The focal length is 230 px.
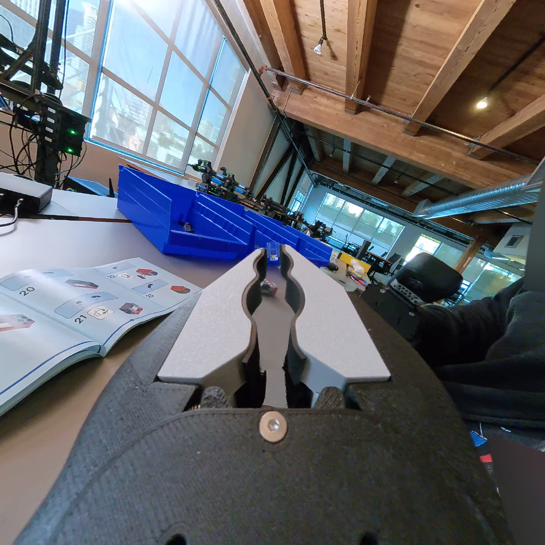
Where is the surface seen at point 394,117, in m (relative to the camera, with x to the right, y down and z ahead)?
(2.270, -2.871, 4.248)

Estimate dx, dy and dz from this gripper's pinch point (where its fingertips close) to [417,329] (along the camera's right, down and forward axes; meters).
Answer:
(0.165, 0.082, 0.108)

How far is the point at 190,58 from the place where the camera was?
3.04 meters

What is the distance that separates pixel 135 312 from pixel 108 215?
1.244 feet

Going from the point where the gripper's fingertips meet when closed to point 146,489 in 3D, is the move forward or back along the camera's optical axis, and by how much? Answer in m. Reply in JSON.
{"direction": "back", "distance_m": 0.110}

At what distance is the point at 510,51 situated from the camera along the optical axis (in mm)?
2451

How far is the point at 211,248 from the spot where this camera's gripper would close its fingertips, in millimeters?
368

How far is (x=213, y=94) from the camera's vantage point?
3.68 metres

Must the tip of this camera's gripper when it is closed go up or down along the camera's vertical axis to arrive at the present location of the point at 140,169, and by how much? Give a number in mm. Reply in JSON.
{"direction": "up", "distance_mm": 980}

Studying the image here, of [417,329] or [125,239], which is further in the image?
[125,239]

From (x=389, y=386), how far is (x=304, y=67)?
581.7 centimetres

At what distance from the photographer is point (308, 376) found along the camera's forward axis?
2.79 inches

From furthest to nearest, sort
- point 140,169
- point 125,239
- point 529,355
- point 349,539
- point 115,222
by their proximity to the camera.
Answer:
point 140,169, point 115,222, point 125,239, point 529,355, point 349,539

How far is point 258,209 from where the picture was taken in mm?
4289

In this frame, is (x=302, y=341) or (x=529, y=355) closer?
(x=302, y=341)

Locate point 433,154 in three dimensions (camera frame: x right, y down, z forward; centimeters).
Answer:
(292.1, -214.0, 413.9)

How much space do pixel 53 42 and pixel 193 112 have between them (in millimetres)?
1970

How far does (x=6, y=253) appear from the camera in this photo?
10.27 inches

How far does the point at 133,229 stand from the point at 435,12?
3.88 metres

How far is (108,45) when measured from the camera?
224.1 centimetres

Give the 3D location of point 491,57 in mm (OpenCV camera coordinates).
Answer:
(2494, -2445, 2600)

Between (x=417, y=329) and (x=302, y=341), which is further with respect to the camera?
(x=417, y=329)

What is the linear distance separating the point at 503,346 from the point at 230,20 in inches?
167.03

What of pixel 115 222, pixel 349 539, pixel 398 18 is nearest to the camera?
pixel 349 539

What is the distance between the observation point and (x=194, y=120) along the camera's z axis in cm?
357.8

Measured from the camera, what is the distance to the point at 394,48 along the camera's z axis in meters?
3.06

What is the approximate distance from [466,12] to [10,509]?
406.3 cm
